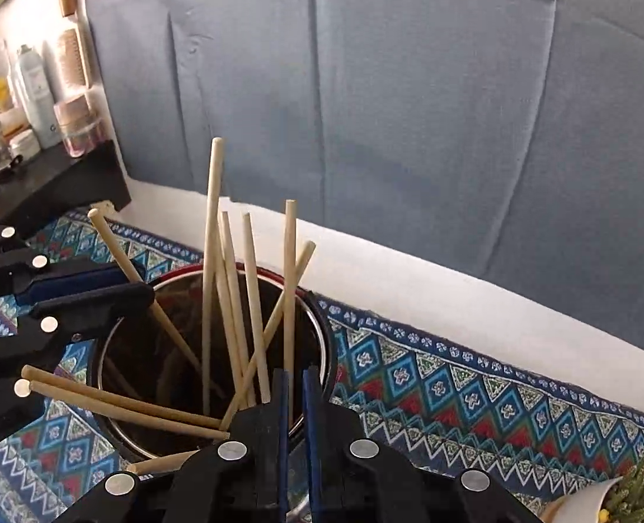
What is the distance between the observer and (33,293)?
0.375 ft

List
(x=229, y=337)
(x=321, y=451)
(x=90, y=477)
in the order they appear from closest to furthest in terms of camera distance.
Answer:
(x=321, y=451)
(x=229, y=337)
(x=90, y=477)

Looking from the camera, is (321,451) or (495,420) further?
(495,420)

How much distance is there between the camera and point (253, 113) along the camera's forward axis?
0.39 metres

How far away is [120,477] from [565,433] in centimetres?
36.3

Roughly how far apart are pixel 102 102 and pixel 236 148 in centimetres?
28.4

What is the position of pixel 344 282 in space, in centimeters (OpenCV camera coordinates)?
(2.7, 2.6, 44.5)

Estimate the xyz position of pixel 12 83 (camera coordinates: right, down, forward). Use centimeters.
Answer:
(-61.8, -39.1, 47.2)

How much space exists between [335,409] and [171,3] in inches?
17.83

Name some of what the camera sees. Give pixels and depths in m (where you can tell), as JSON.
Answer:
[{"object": "blue patterned cloth", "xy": [437, 387], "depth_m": 0.302}, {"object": "white pot", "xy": [625, 510]}, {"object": "upright chopstick", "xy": [289, 275]}]

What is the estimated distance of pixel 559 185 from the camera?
0.913ft

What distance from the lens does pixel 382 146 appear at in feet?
1.14

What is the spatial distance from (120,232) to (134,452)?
15.73 inches

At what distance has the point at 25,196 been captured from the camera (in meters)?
0.41

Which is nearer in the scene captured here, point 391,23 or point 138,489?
point 138,489

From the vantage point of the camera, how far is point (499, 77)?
250mm

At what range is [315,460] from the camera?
0.08 meters

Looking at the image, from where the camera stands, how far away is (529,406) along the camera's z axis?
278 mm
